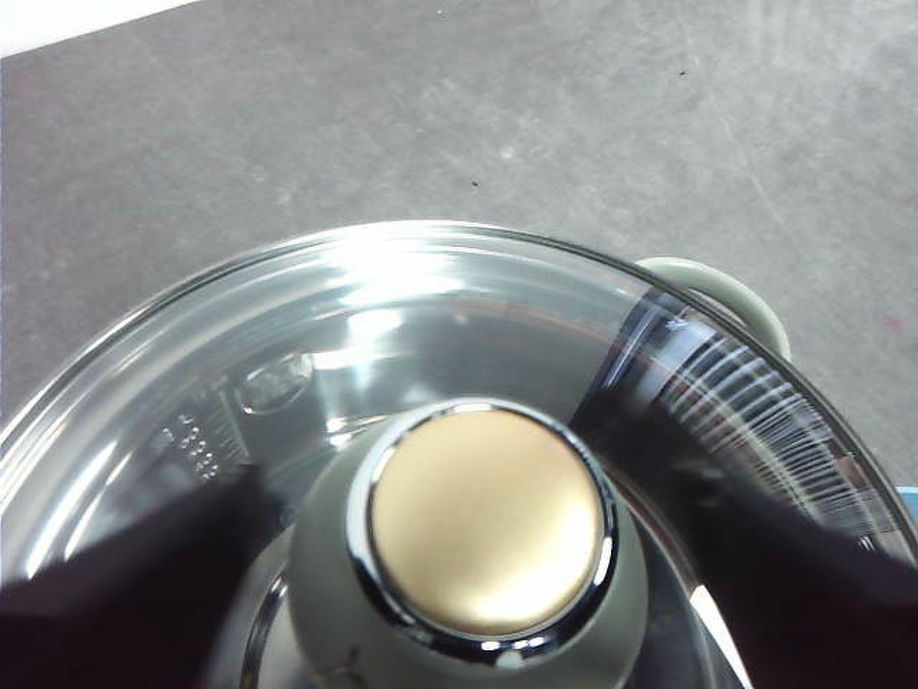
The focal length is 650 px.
> how much distance between gripper fingers and the lid at pixel (268,359)
[A] 4 in [B] 8 in [C] 2 in [D] 18 in
[A] 4 in
